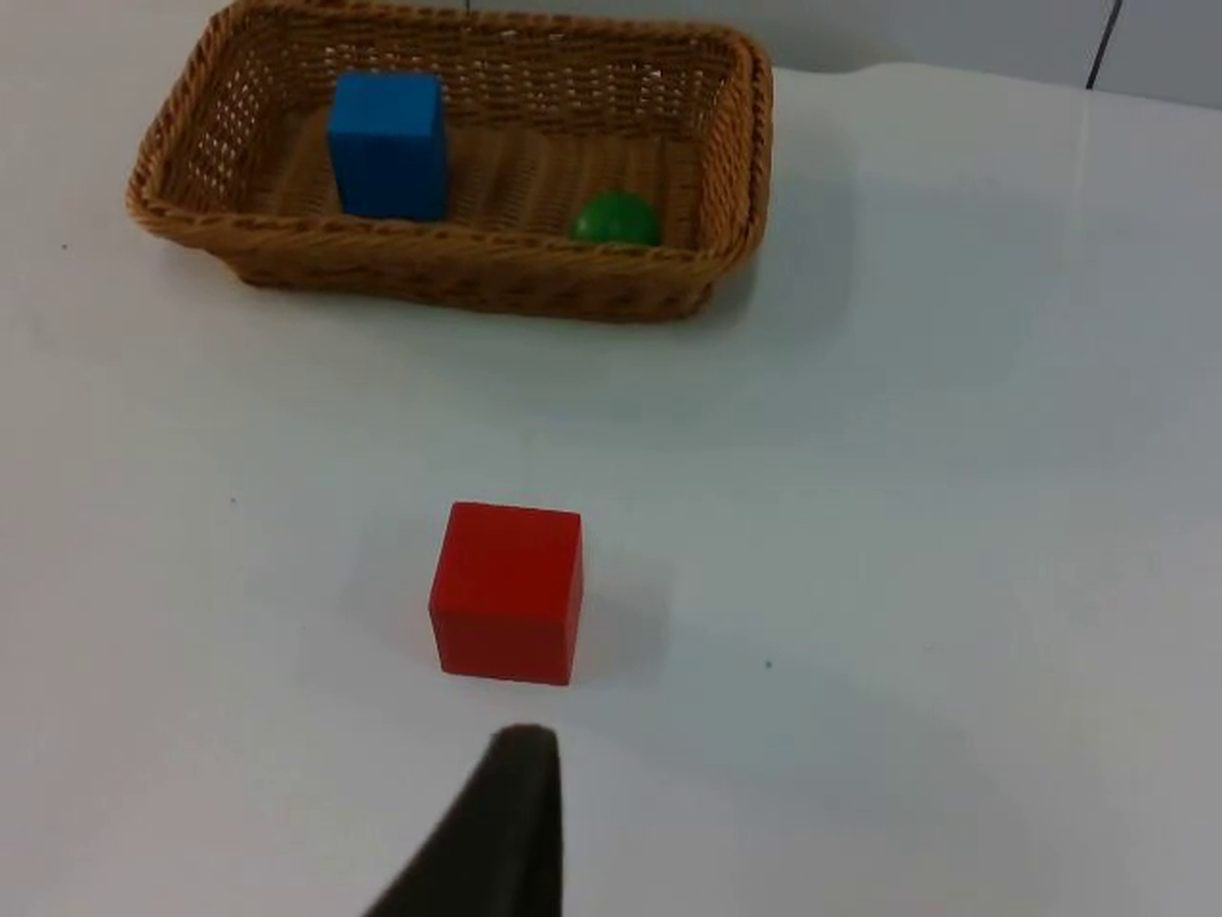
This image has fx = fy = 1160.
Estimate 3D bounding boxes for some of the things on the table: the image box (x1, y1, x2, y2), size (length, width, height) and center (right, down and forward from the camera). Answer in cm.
- red cube: [430, 502, 582, 686], [5.1, 4.7, 5.1], [-3.6, 5.4, 43.5] cm

